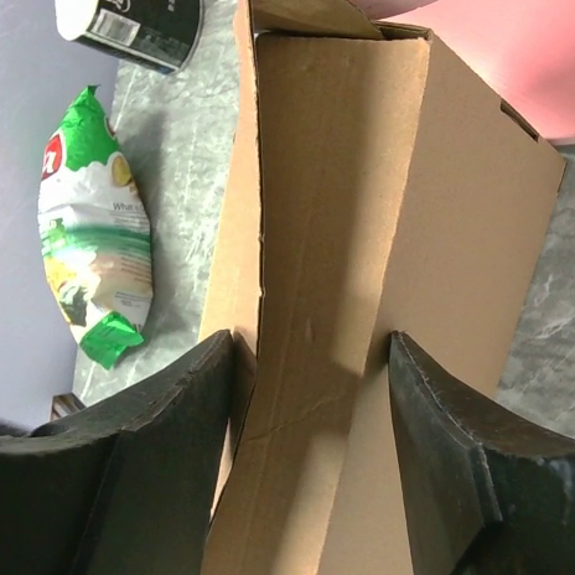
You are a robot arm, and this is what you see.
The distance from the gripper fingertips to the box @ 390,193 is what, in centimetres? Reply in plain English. Right now, the box @ 390,193 is 5.1cm from the gripper tips.
